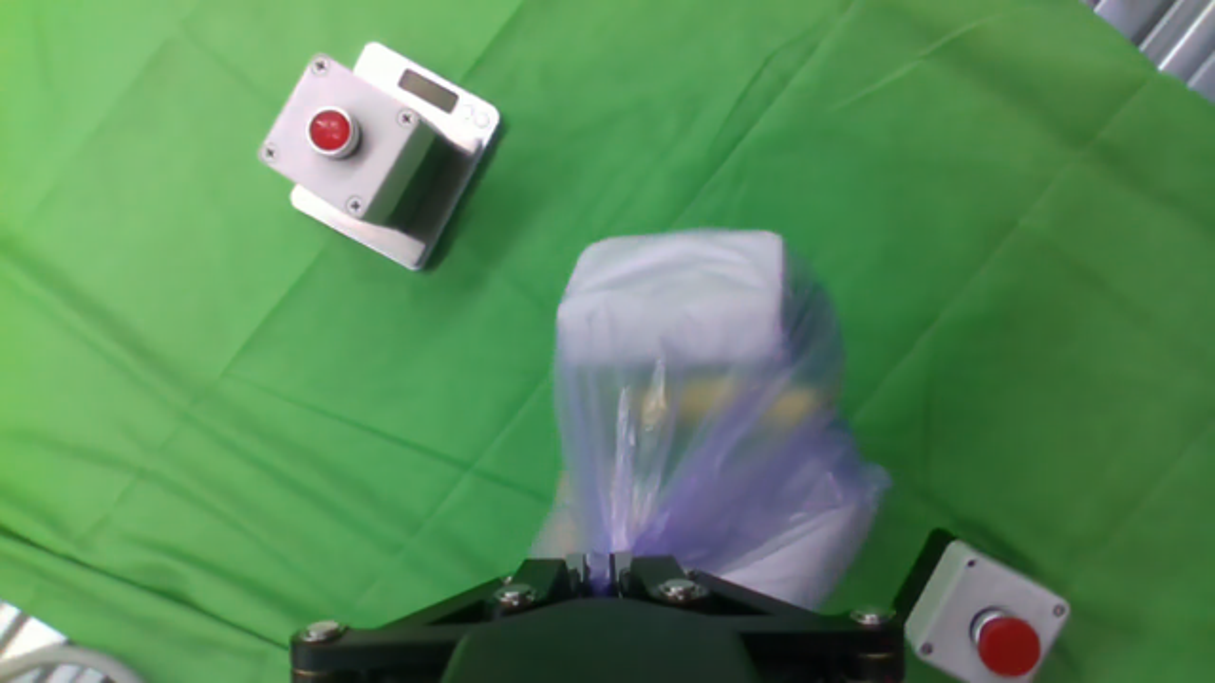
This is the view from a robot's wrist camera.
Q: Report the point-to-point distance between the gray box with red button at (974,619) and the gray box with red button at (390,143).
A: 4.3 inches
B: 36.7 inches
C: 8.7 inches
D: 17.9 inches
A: D
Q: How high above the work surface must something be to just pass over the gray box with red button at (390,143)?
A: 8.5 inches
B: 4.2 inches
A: B
